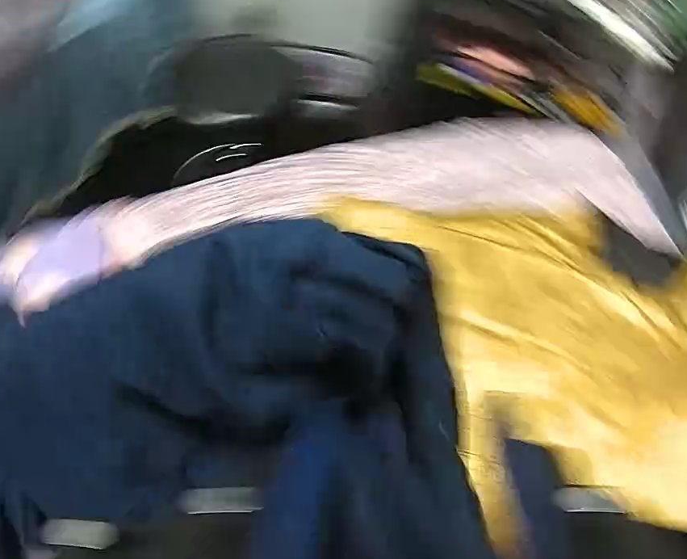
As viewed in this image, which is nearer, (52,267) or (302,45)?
(52,267)

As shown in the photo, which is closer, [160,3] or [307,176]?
[307,176]

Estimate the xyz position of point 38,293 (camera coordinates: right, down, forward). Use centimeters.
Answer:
(-28.1, 1.2, 39.2)

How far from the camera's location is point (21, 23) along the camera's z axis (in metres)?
0.529

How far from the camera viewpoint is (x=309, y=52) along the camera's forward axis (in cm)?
126.4

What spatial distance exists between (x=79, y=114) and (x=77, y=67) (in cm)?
9.8

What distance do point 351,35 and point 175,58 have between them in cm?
51.3

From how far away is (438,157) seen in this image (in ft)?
1.651

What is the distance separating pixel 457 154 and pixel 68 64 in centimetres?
58.3

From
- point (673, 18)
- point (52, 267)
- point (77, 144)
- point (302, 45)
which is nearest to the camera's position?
point (52, 267)

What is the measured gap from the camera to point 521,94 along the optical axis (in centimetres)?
66.9

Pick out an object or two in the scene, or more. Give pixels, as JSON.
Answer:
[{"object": "blurred bunched navy mass", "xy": [213, 369]}]

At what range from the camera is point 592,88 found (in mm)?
677

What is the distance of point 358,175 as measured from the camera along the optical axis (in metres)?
0.482

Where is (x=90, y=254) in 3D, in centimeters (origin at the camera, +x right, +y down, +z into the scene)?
(-23.7, -2.3, 41.9)

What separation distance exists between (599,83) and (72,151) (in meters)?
0.896

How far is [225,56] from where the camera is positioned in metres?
0.992

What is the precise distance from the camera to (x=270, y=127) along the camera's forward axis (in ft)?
3.098
